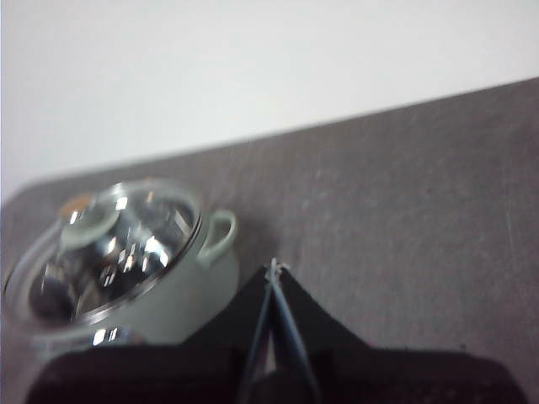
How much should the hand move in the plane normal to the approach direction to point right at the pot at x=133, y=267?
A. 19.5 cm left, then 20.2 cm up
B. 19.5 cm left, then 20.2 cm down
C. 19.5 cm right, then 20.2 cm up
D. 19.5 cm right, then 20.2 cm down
B. 19.5 cm left, then 20.2 cm down

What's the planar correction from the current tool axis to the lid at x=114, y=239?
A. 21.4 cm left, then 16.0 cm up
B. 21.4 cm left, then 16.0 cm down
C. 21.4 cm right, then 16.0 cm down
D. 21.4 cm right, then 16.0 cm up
B. 21.4 cm left, then 16.0 cm down

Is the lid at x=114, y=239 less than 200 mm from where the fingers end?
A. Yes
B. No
B. No

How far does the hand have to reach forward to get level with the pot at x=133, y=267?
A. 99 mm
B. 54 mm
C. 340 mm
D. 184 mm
C. 340 mm

